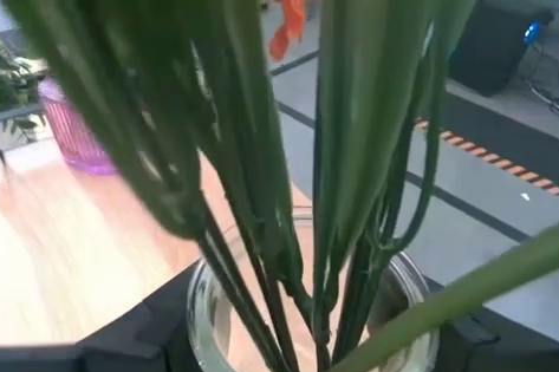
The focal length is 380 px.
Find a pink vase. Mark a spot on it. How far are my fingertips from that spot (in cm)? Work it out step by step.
Where the fingertips would meet: pixel (290, 275), depth ≈ 10.9 cm
Pink vase: pixel (85, 157), depth ≈ 31.0 cm
Forward = object depth - fingertip depth = 31.0 - 10.9 = 20.1 cm
Right of the fingertips ≈ -14.7 cm
Down from the fingertips ≈ -6.1 cm
Distance = sqrt(forward^2 + right^2 + down^2) = sqrt(20.1^2 + (-14.7)^2 + (-6.1)^2) = 25.6 cm
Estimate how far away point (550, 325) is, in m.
1.340
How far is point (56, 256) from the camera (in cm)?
25.3
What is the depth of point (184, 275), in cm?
8.8
